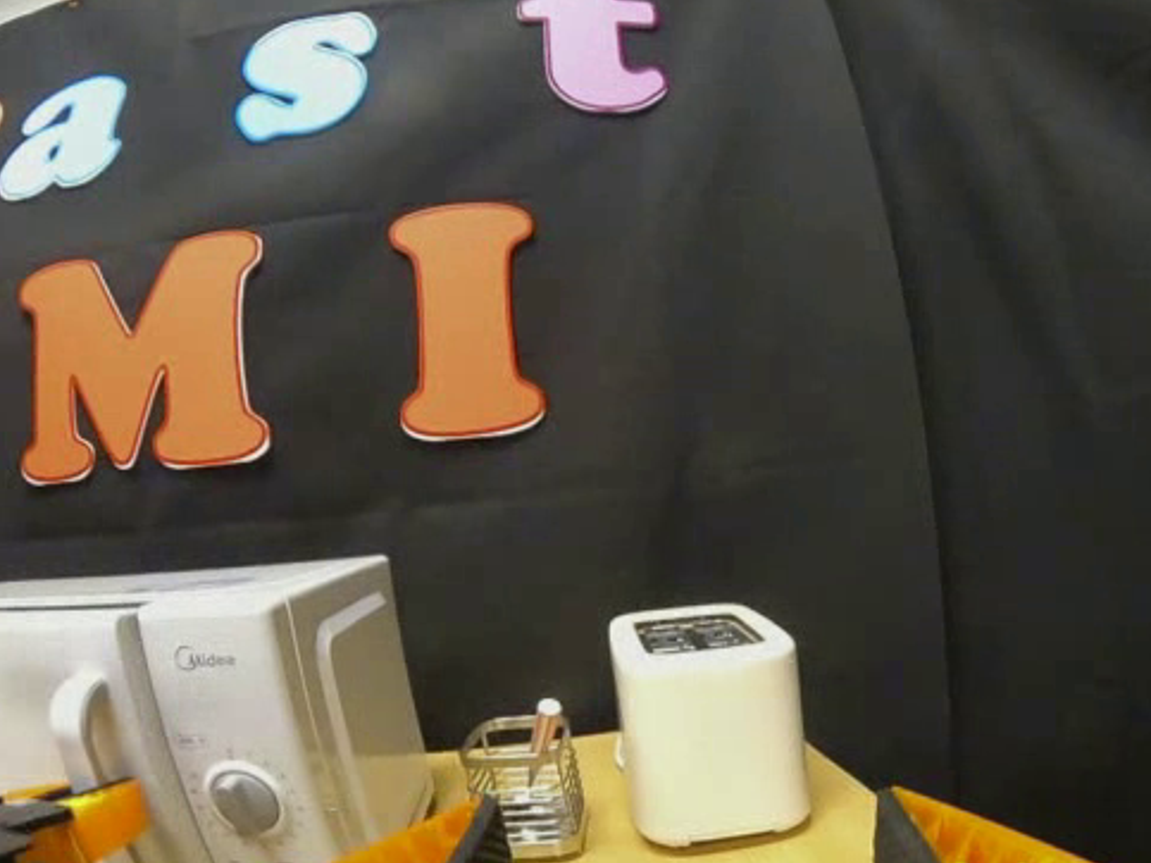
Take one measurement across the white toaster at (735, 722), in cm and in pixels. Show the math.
Real span: about 12.2 cm
Opposite edges: (620, 734), (803, 716)
Span in the image = sqrt((803 - 620)^2 + (734 - 716)^2) = 184 px
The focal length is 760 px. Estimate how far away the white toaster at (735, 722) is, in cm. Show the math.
Distance from the camera = focal length * real span / span in the image = 760 * 12.2 / 184 = 50.4 cm
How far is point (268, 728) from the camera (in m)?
0.315
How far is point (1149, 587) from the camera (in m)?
0.610
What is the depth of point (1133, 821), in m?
0.592
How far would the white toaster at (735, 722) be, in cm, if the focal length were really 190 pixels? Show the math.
Distance from the camera = focal length * real span / span in the image = 190 * 12.2 / 184 = 12.6 cm
